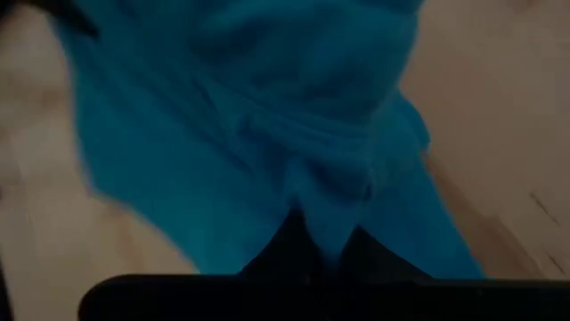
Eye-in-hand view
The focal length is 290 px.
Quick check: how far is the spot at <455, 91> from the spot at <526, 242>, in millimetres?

70 millimetres

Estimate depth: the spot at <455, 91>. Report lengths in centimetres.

13.1 centimetres

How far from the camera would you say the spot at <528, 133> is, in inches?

4.7 inches

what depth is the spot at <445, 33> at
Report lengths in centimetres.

13.5 centimetres

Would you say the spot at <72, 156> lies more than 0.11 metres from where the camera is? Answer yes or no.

yes

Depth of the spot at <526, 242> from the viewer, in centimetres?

11.6 centimetres

